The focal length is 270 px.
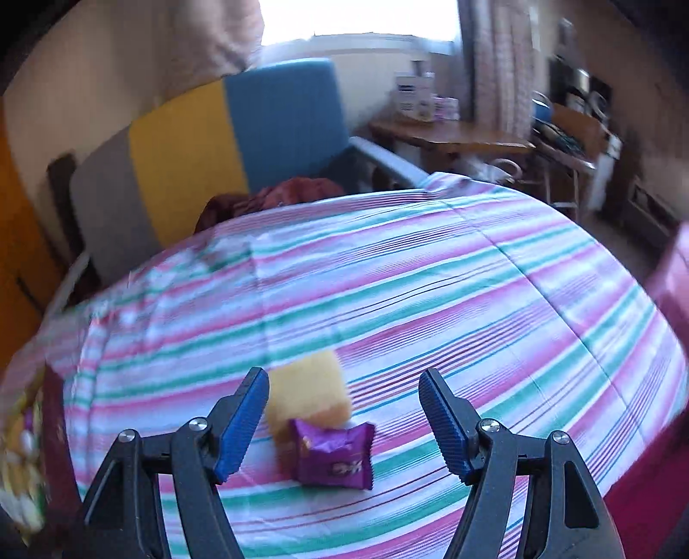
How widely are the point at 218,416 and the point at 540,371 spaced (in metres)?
0.268

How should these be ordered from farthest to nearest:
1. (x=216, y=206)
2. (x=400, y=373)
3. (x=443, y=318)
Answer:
(x=216, y=206)
(x=443, y=318)
(x=400, y=373)

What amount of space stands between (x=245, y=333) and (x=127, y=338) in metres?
0.207

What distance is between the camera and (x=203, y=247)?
1.344 ft

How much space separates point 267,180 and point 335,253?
0.596m

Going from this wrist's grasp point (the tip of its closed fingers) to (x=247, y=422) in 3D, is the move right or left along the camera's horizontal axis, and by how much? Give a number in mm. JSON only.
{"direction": "left", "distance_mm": 36}

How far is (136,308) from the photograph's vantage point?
1.077 feet

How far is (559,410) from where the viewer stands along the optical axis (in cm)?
16.7

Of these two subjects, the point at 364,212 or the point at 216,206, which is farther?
the point at 216,206

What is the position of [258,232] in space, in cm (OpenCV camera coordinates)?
(-13.6, -11.0, 39.9)

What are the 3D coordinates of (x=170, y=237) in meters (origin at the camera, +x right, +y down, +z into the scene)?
(-0.621, -0.230, 0.785)

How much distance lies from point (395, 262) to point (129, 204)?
37.14 inches

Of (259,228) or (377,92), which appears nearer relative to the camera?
(259,228)

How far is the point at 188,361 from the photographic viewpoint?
0.259 meters

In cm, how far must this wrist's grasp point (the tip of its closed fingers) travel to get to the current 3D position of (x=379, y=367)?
11.4

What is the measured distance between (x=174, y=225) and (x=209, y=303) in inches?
26.37

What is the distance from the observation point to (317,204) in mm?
441

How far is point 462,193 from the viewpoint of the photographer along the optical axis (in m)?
0.473

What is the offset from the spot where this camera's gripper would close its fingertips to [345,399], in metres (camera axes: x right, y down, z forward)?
(0.001, 0.035, 0.054)

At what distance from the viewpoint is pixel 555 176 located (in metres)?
1.132

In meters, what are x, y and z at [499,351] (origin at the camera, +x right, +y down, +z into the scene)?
(0.154, 0.050, 0.226)

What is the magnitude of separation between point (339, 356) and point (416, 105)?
1.047m

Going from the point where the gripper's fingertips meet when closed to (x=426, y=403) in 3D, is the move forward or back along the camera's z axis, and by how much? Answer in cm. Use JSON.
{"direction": "back", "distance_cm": 2.8}

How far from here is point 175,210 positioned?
0.743 metres

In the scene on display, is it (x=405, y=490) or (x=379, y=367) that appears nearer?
(x=405, y=490)

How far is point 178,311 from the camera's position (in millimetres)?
315

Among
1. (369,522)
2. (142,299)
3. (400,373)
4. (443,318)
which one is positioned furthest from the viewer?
(142,299)
